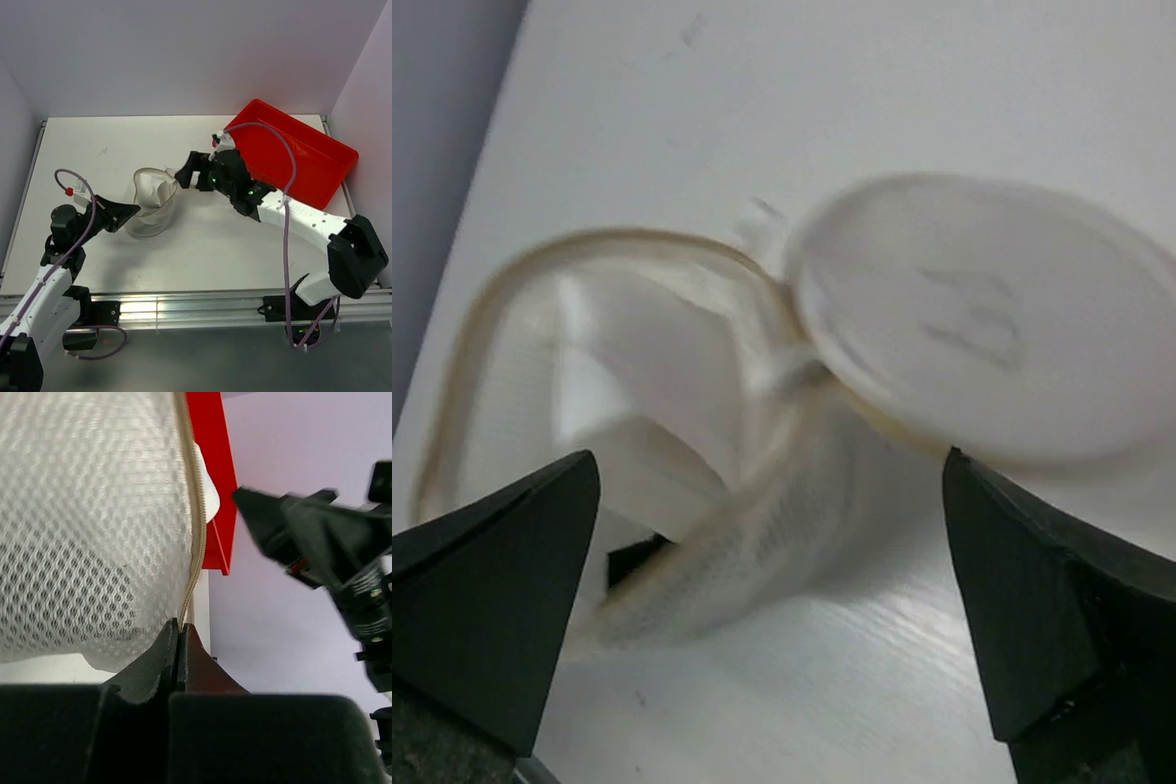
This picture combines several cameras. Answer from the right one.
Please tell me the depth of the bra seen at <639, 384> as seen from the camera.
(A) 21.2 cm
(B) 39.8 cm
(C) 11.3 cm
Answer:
(A) 21.2 cm
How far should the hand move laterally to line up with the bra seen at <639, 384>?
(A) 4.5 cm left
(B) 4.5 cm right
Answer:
(A) 4.5 cm left
